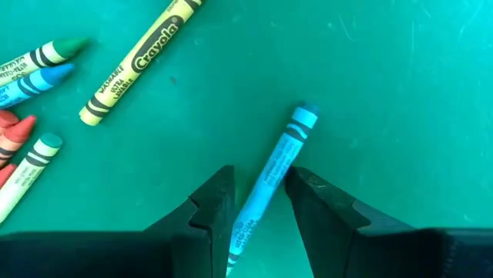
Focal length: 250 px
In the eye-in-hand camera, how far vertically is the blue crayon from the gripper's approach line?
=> 0.007 metres up.
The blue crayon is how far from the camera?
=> 0.097 metres.
